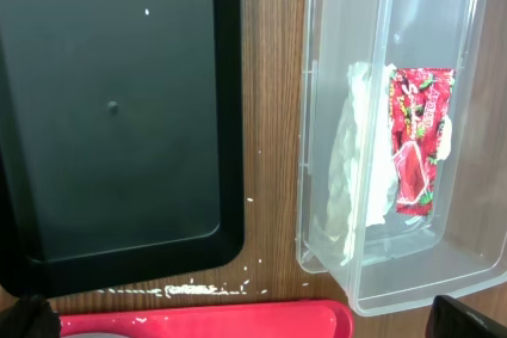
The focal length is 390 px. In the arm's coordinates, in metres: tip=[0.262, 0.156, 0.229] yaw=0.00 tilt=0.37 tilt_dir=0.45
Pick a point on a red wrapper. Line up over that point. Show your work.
Red wrapper: pixel (421, 86)
Going straight down, the gripper lands at: (145, 136)
Offset right in the picture ≈ 0.233 m
Offset up in the picture ≈ 0.039 m
Picture right, in the arm's axes = (cos(yaw), sin(yaw)) = (cos(0.00), sin(0.00)) = (1.000, 0.000)
Picture up, in the arm's axes = (-sin(yaw), cos(yaw)) = (0.000, 1.000)
Move = offset right × picture right + offset up × picture up = 0.233 × (1.000, 0.000) + 0.039 × (0.000, 1.000) = (0.233, 0.039) m
Target = tip + move = (0.262, 0.156) + (0.233, 0.039) = (0.495, 0.195) m
Distance to move = √(0.233² + 0.039²) = 0.236 m
Lined up before the move (within 0.02 m)? 0.236 ≥ 0.02, so no
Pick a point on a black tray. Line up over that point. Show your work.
Black tray: pixel (94, 77)
Going straight down, the gripper lands at: (145, 136)
Offset right in the picture ≈ -0.034 m
Offset up in the picture ≈ 0.047 m
Picture right, in the arm's axes = (cos(yaw), sin(yaw)) = (cos(0.00), sin(0.00)) = (1.000, 0.000)
Picture up, in the arm's axes = (-sin(yaw), cos(yaw)) = (0.000, 1.000)
Move = offset right × picture right + offset up × picture up = -0.034 × (1.000, 0.000) + 0.047 × (0.000, 1.000) = (-0.034, 0.047) m
Target = tip + move = (0.262, 0.156) + (-0.034, 0.047) = (0.228, 0.203) m
Distance to move = √((-0.034)² + 0.047²) = 0.058 m
Lined up before the move (within 0.02 m)? 0.058 ≥ 0.02, so no
